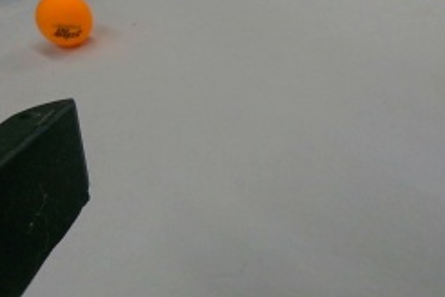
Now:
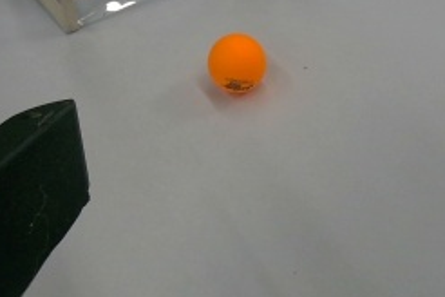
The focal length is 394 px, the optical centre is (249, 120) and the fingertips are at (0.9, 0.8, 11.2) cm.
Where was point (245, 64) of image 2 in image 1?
[70, 11]
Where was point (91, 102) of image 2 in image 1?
out of view
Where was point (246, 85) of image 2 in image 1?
[74, 30]
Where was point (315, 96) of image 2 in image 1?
[143, 38]
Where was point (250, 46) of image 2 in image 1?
out of view
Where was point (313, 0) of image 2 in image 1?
out of view
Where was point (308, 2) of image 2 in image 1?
out of view
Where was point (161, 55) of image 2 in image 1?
out of view
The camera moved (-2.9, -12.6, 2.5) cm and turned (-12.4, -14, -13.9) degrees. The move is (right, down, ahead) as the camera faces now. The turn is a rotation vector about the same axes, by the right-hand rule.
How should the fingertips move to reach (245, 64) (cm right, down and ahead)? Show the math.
Match in image 1: (70, 11)
Lens distortion: small
Corrected for the turn = (70, 11) rotated by (12.4, 14, 13.9) degrees = (206, -107)
Disparity in y = -107 − 64 = -171 px
Pixels from centre = -107 − 120 = -227 px
Depth = (focal length × move down − pixels from centre × move ahead) / disparity = (394 × (-12.6) − (-227) × 2.5) / (-171) = (-4964.4 − (-567.5)) / (-171) = -4396.9 / (-171) = 25.7 cm
Right of the camera = (x − centre x) × depth / focal length = (245 − 249) × 25.7 / 394 = -0.3 cm
Down from the camera = (y − centre y) × depth / focal length = (64 − 120) × 25.7 / 394 = -3.7 cm
Offset = (right, down, depth) − fingertips = (-0.3, -3.7, 25.7) − (0.9, 0.8, 11.2) = (-1.2, -4.5, 14.5) cm
Would the fingertips close on that exact spot? no
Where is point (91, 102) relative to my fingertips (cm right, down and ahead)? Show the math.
Match in image 1: out of view, so can't triangulate
Depth ≈ 27.6 cm
Right of the camera = (x − centre x) × depth / focal length = (91 − 249) × 27.6 / 394 = -11.1 cm
Down from the camera = (y − centre y) × depth / focal length = (102 − 120) × 27.6 / 394 = -1.3 cm
Offset = (right, down, depth) − fingertips = (-11.1, -1.3, 27.6) − (0.9, 0.8, 11.2) = (-12.0, -2.1, 16.4) cm
Would the fingertips close on that exact spot? no
